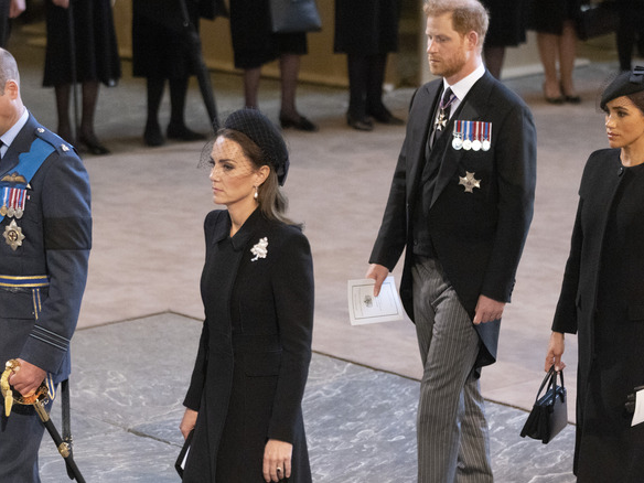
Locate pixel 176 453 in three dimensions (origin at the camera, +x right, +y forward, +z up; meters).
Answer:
(-0.56, 10.59, -0.83)

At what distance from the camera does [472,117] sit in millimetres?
8626

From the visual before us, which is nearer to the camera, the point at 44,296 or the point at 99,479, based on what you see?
the point at 44,296

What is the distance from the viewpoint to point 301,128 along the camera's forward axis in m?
23.6

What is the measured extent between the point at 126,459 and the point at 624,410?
9.13 ft

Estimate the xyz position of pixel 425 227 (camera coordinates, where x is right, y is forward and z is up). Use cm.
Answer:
(34, 887, 4)

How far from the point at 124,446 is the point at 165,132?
42.1 ft

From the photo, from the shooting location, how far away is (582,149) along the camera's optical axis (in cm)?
2197

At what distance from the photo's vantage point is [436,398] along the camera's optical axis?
8694 mm

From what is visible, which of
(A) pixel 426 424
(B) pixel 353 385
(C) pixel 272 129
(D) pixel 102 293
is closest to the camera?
(C) pixel 272 129

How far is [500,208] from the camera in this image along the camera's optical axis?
8604 millimetres

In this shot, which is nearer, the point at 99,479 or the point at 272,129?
the point at 272,129

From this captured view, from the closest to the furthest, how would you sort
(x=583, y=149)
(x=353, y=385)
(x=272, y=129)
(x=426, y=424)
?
(x=272, y=129), (x=426, y=424), (x=353, y=385), (x=583, y=149)

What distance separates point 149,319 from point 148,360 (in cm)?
121

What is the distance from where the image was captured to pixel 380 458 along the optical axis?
1053 cm

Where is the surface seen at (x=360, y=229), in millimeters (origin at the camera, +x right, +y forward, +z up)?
(242, 17334, 74)

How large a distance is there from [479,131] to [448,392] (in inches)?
32.8

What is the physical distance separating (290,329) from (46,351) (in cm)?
92

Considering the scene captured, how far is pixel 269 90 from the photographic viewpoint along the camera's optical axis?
2782 centimetres

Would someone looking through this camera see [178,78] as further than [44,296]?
Yes

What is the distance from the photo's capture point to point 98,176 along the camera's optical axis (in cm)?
2005

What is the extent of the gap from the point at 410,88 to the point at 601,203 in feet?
64.7

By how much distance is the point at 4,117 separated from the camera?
786 cm
